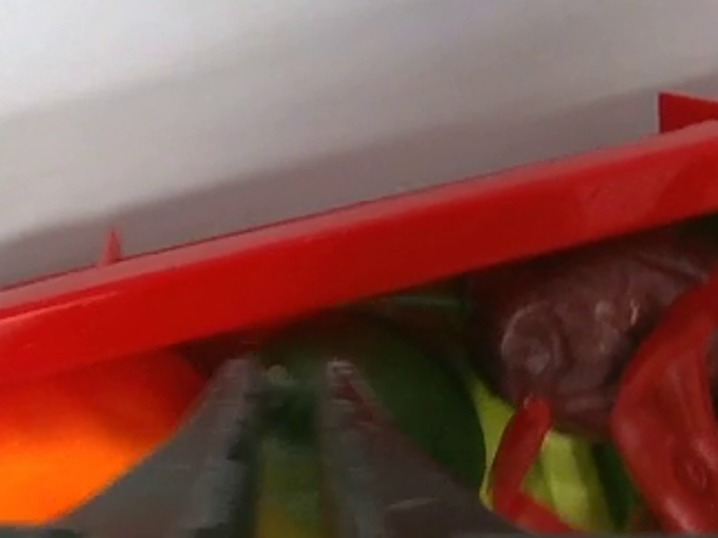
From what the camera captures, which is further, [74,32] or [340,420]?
[74,32]

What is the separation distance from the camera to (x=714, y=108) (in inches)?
8.29

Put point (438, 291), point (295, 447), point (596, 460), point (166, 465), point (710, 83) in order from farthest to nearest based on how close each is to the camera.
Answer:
point (710, 83)
point (596, 460)
point (438, 291)
point (295, 447)
point (166, 465)

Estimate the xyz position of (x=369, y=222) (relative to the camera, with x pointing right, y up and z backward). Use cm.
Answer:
(0.2, 0.8, -15.5)

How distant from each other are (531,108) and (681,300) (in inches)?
3.34

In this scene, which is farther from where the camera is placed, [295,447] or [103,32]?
[103,32]

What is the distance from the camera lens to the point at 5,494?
17.2cm

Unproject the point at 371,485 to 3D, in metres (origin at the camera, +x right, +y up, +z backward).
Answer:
(0.001, -0.023, -0.091)

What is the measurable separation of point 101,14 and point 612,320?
0.136 meters

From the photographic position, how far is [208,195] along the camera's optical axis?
22.4 centimetres

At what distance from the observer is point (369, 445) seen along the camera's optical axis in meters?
0.103

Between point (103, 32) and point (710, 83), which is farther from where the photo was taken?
point (710, 83)

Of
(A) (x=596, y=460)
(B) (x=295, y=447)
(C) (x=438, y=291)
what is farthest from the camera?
(A) (x=596, y=460)

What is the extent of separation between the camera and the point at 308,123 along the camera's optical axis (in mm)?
224

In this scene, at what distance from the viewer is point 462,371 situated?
7.42 inches

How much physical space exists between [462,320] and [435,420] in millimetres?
26

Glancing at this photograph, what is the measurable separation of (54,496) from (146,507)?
0.334ft

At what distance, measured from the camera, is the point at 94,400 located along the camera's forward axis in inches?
6.93

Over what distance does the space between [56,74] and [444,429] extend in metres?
0.124

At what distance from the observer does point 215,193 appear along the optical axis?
0.736 feet

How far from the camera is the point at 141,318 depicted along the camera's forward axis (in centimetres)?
15.0

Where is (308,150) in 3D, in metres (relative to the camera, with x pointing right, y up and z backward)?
(-0.013, 0.030, -0.226)
